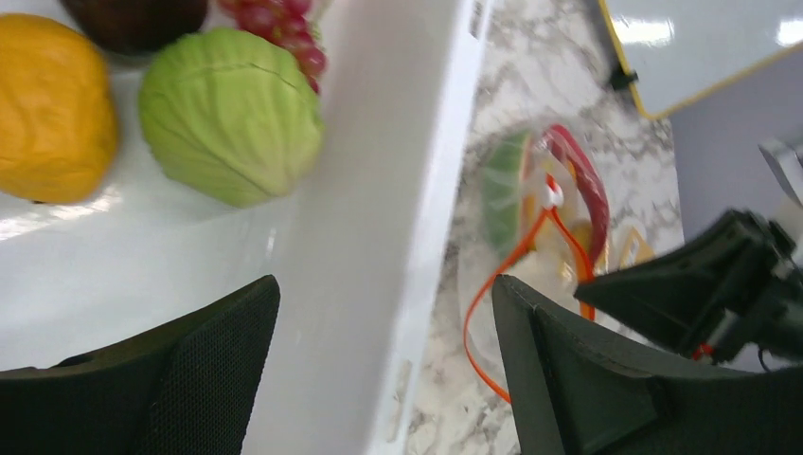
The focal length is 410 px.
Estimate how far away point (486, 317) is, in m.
0.430
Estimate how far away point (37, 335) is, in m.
0.229
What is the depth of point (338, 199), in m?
0.255
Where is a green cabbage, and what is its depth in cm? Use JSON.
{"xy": [232, 125], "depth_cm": 19.8}
